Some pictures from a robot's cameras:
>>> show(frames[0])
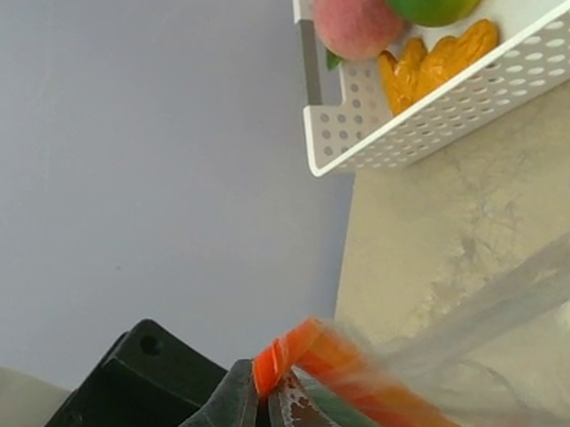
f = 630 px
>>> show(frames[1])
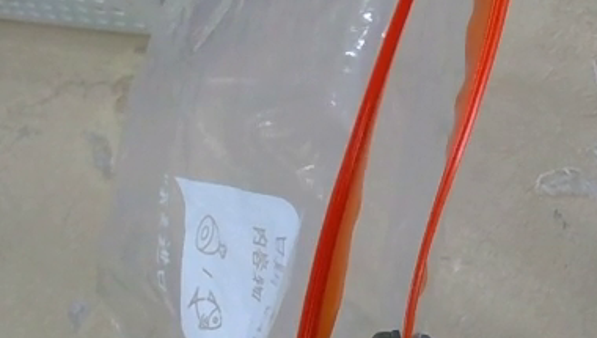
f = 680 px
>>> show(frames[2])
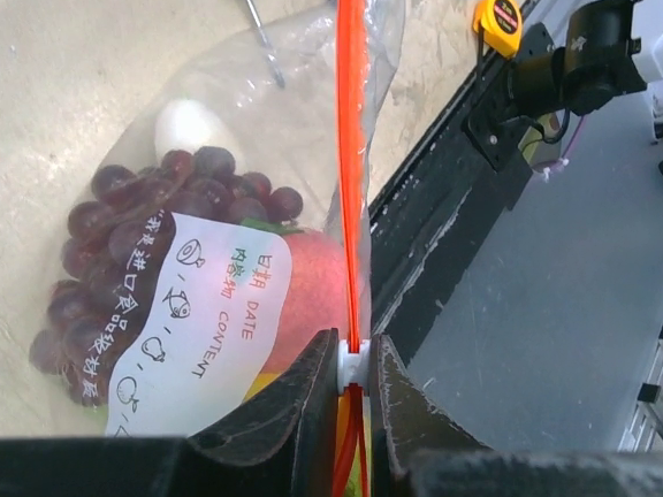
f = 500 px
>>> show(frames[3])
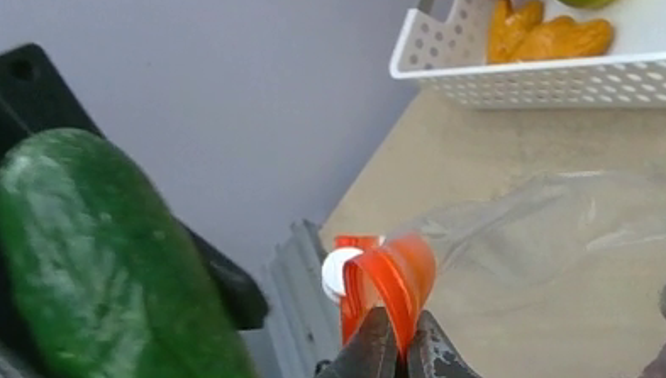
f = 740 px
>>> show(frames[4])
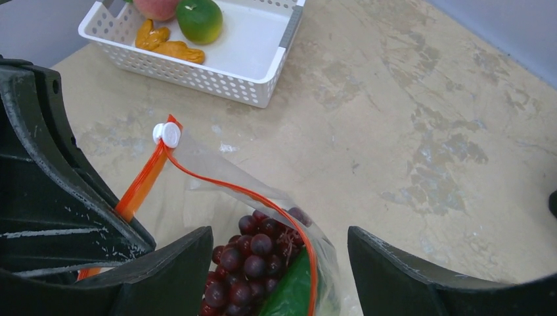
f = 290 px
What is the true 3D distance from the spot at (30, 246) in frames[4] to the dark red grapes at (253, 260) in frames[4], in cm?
around 16.4 centimetres
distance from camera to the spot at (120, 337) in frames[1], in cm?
around 38.7 centimetres
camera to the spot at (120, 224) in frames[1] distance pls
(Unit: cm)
around 41.0 centimetres
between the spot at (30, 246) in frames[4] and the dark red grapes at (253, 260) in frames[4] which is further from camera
the dark red grapes at (253, 260) in frames[4]
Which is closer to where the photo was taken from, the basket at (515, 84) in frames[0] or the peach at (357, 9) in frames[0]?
the basket
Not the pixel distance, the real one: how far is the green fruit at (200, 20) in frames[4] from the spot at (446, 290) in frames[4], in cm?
around 48.9 centimetres
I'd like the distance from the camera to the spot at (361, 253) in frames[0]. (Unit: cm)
around 61.4 centimetres
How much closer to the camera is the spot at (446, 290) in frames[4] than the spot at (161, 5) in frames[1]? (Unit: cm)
35.1 centimetres
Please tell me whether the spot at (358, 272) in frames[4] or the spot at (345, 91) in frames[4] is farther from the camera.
the spot at (345, 91) in frames[4]
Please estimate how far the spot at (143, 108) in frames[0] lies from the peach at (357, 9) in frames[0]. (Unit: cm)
around 20.7 centimetres
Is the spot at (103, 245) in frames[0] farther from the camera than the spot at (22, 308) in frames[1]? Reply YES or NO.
YES
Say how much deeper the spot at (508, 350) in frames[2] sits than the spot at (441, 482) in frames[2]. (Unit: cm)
around 49.2 centimetres
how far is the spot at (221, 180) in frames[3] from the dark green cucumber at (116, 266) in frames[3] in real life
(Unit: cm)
around 56.2 centimetres
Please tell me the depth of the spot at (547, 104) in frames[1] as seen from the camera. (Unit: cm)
around 30.5 centimetres
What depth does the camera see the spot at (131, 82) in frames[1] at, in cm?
around 44.0 centimetres
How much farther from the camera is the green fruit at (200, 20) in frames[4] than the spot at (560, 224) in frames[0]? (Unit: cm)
5.9 centimetres
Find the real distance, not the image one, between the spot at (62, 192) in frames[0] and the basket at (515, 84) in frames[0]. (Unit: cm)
around 38.6 centimetres
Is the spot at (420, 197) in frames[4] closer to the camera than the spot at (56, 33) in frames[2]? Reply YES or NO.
NO
